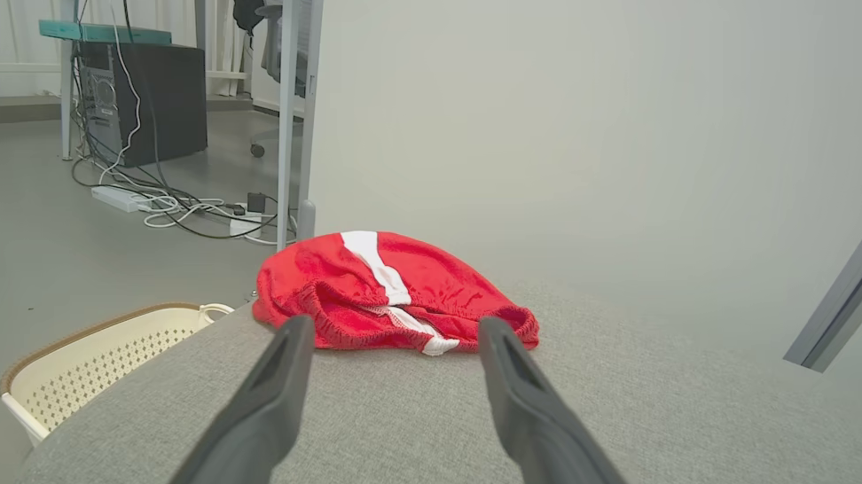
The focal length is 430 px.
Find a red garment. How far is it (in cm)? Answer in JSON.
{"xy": [388, 293], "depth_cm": 39.0}
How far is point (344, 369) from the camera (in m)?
0.320
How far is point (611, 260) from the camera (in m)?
0.779
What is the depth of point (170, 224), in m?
1.451
